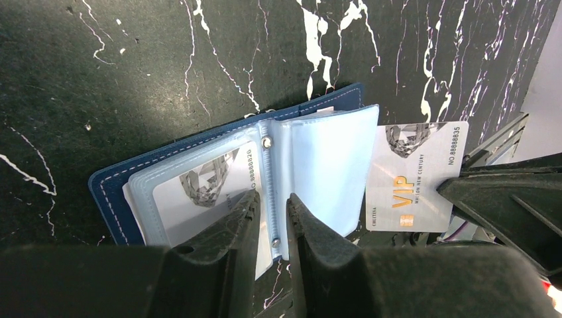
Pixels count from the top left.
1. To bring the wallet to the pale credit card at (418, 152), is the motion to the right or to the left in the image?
right
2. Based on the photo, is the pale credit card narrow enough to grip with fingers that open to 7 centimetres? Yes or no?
yes
